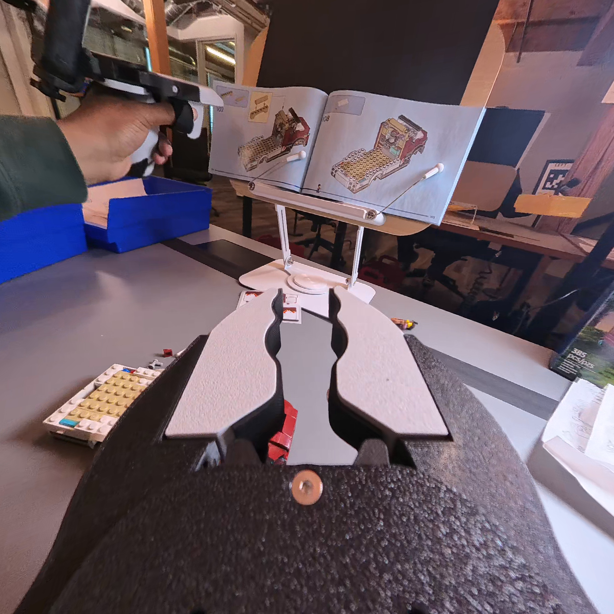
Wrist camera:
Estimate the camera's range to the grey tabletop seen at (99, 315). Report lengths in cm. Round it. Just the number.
33

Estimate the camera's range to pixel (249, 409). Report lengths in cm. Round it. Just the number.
7

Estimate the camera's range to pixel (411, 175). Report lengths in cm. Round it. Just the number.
31

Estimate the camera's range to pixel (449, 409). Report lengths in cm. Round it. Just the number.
7

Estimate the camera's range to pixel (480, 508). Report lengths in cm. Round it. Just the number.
5

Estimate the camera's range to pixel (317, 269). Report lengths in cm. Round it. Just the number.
56

